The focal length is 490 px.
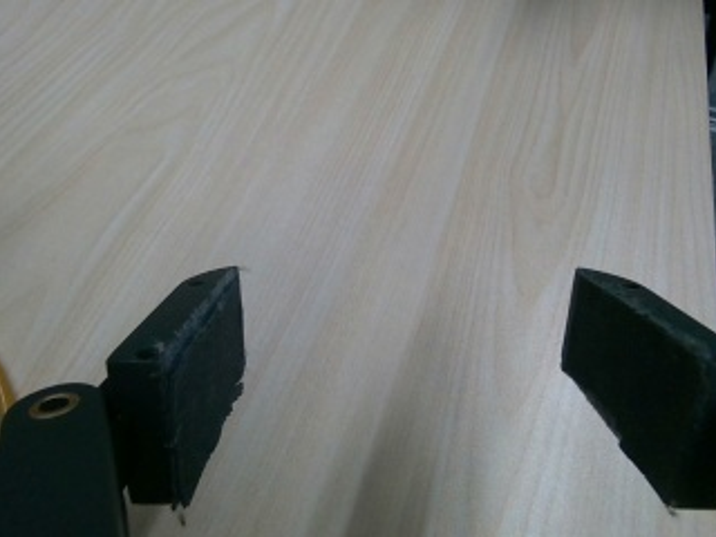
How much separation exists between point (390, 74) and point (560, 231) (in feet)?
0.379

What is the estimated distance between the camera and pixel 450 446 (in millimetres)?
150

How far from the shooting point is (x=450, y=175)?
0.683 ft

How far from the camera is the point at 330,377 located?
16.1cm

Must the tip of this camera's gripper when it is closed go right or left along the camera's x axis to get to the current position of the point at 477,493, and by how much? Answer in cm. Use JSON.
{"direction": "right", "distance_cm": 2.5}

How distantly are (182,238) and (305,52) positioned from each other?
0.124 m

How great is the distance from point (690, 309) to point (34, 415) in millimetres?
200

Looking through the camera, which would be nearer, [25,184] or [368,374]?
[368,374]

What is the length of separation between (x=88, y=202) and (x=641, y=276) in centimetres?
22.0

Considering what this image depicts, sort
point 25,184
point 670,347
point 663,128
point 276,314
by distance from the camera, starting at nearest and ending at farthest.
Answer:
point 670,347 → point 276,314 → point 25,184 → point 663,128

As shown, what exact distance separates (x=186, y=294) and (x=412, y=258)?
11.2 cm

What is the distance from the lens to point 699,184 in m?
0.210

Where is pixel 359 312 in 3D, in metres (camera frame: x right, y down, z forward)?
(0.000, 0.016, 0.174)

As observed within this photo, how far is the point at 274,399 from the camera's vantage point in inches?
6.17

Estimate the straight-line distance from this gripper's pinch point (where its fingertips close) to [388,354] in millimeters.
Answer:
56

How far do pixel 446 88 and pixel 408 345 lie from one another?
0.138m

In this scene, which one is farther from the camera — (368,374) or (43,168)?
(43,168)

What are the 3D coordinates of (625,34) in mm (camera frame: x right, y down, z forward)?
(148, -130, 266)

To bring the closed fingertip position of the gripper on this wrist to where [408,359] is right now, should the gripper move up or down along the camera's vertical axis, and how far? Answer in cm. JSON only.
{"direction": "down", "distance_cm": 2.3}

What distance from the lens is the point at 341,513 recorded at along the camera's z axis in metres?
0.140

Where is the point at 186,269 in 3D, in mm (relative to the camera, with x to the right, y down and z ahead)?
(-64, 0, 181)

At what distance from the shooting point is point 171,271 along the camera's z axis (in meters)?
0.181

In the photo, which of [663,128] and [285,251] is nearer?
[285,251]

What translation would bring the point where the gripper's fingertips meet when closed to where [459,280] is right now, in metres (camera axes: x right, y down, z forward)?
(0.027, -0.003, 0.068)

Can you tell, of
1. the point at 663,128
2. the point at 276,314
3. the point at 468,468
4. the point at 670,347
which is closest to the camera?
the point at 670,347

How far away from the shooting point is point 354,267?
18.3cm

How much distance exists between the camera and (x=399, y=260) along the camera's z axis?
0.608 feet
